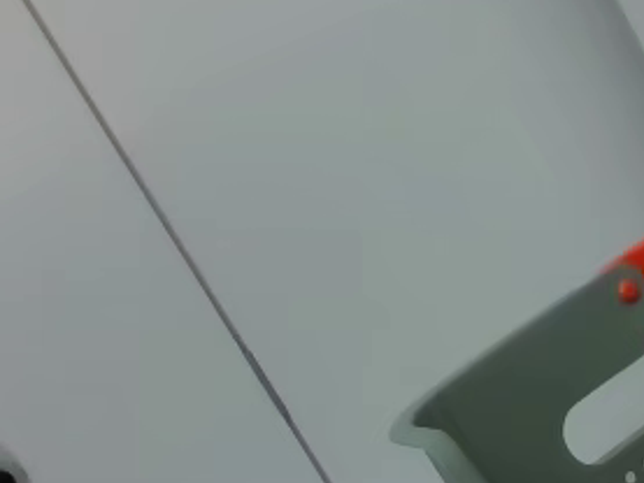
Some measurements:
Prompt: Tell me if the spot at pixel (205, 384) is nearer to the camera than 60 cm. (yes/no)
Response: no

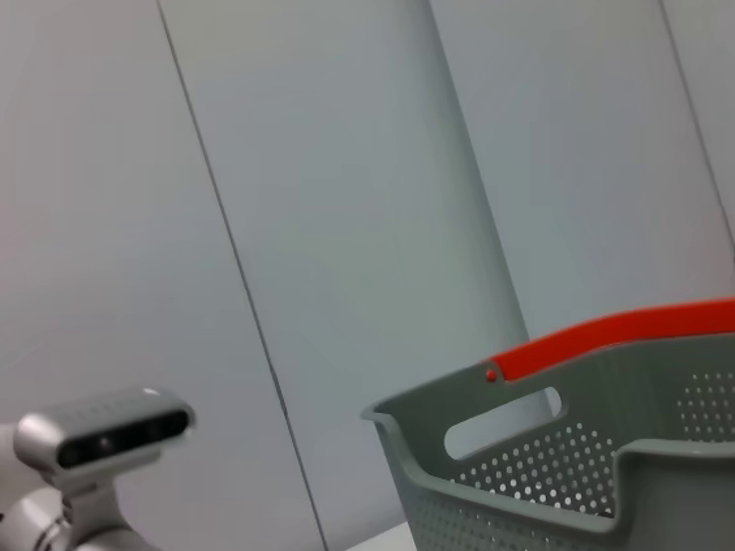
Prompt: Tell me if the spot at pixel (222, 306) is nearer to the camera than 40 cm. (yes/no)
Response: no

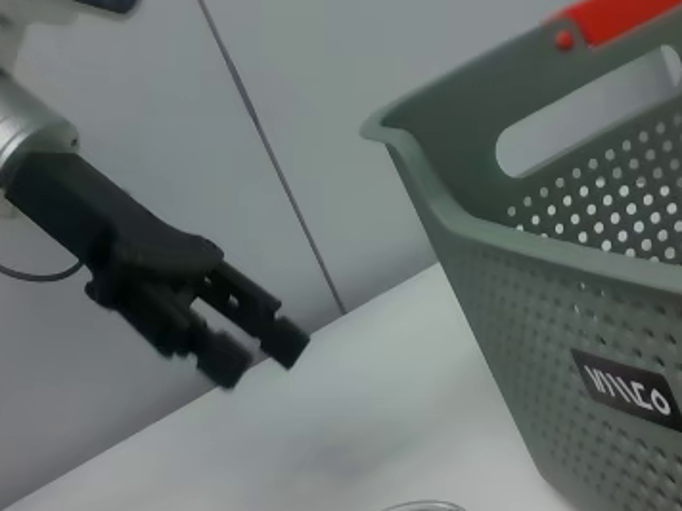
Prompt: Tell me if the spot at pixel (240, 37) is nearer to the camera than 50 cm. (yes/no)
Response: no

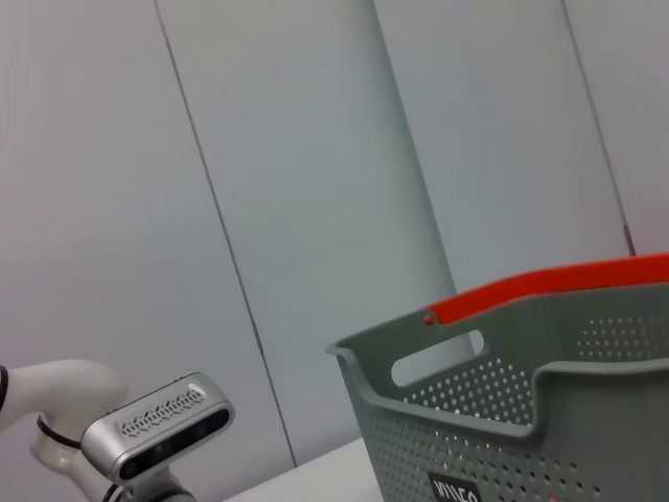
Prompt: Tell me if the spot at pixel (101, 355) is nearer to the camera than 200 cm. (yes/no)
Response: yes

